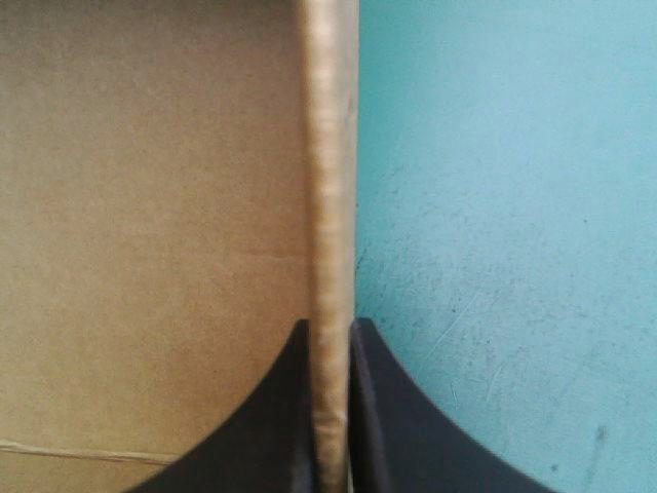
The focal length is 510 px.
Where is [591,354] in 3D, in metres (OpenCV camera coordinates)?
(0.181, 0.091, 0.351)

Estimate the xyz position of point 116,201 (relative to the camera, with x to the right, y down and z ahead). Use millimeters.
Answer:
(-73, -7, 176)

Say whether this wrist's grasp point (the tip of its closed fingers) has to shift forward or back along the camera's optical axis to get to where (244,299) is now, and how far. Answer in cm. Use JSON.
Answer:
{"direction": "forward", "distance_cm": 5.6}

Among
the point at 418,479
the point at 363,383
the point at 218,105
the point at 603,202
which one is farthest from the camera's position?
the point at 603,202

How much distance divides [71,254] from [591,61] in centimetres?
42.0

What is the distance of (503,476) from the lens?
0.205ft

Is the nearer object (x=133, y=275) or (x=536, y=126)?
(x=133, y=275)

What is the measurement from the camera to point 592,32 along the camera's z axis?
433 millimetres

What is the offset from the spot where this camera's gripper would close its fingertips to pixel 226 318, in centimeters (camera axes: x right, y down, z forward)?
(-3.7, 0.2, 5.8)

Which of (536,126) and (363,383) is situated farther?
(536,126)

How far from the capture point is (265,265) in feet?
0.58

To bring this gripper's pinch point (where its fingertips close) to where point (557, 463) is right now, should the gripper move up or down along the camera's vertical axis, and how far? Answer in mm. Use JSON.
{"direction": "down", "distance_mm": 125}

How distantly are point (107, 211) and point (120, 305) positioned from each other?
0.112ft

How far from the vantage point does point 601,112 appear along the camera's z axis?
0.41 m

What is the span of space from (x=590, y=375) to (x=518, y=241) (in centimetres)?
10.3

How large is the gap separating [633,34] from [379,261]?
286 mm

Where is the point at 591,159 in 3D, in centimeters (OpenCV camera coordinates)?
(20.5, -4.9, 39.7)

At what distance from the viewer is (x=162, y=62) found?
16.7cm

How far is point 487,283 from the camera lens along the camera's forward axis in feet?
1.25

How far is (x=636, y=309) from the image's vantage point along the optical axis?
0.35 m

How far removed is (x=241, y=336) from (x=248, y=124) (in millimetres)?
74

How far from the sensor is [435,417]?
0.08 m

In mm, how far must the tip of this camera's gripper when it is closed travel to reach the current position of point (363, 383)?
34

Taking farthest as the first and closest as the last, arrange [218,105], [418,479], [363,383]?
[218,105] → [363,383] → [418,479]

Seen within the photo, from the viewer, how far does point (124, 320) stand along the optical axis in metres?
0.18

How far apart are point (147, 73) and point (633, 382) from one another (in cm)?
35.1

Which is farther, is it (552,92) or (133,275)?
(552,92)
